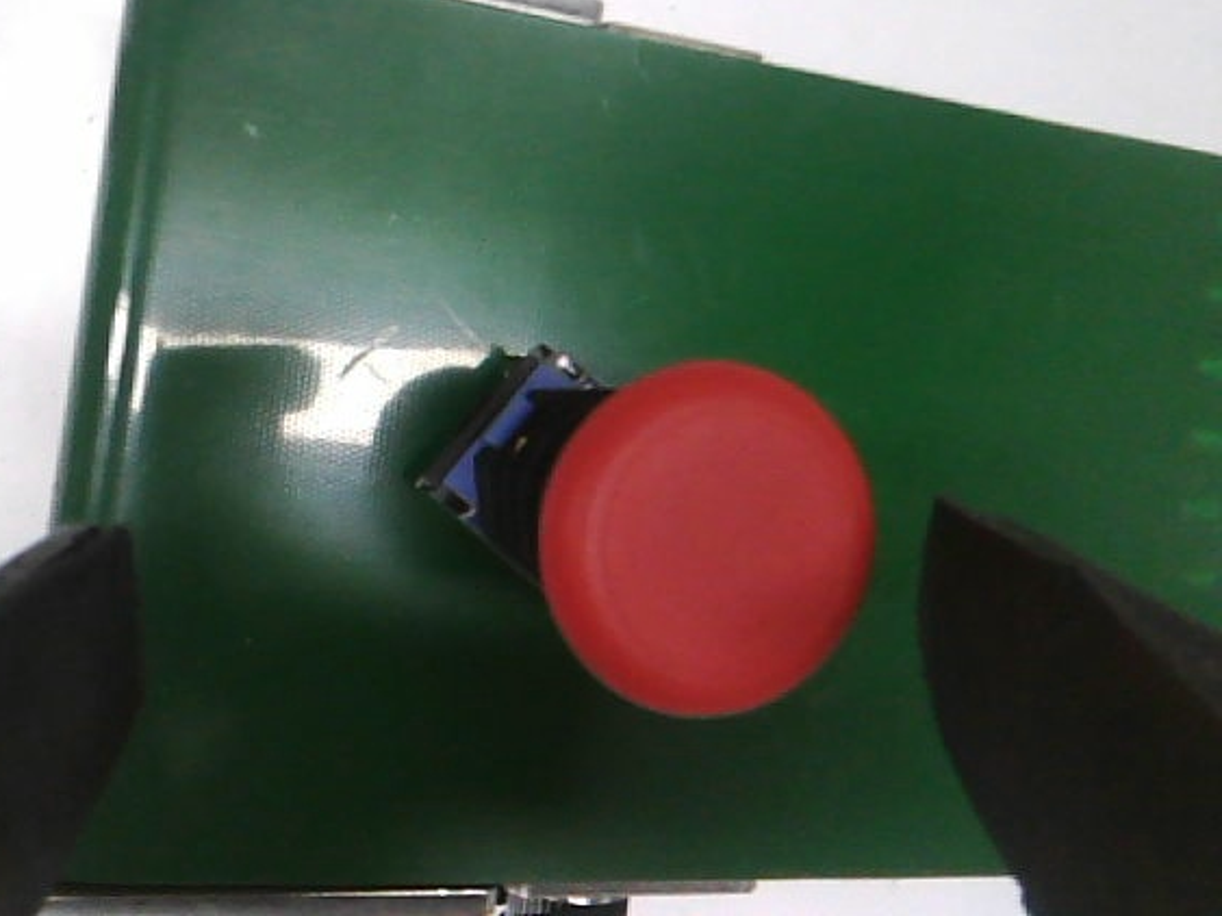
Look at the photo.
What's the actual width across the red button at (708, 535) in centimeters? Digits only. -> 3.8
